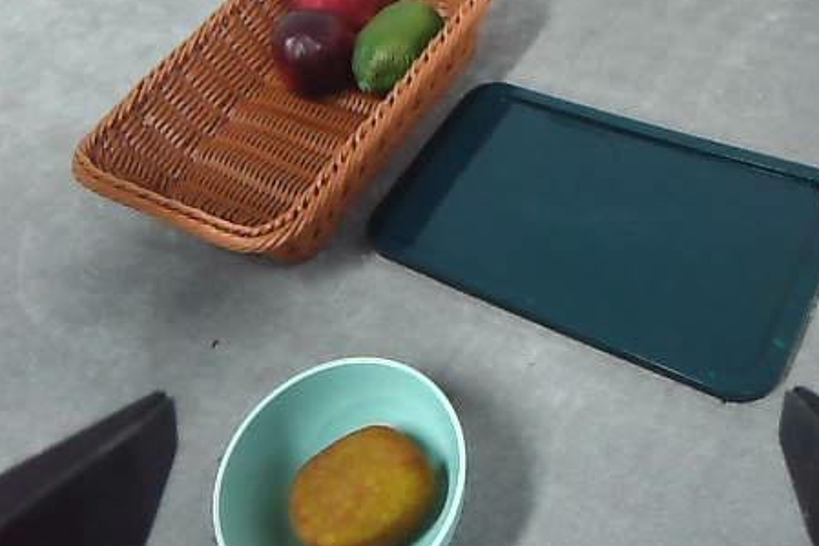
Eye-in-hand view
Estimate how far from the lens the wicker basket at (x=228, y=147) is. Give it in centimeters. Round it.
The camera sees the wicker basket at (x=228, y=147) at a depth of 60 cm.

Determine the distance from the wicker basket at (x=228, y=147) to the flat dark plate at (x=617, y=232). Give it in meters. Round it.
The wicker basket at (x=228, y=147) and the flat dark plate at (x=617, y=232) are 0.29 m apart.

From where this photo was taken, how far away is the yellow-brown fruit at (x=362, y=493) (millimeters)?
Measured from the camera, the yellow-brown fruit at (x=362, y=493) is 391 mm away.

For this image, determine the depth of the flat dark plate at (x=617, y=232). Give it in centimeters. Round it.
Relative to the camera, the flat dark plate at (x=617, y=232) sits at a depth of 50 cm.

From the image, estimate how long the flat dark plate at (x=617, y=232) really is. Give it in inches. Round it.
In real life, the flat dark plate at (x=617, y=232) is about 11 in long.

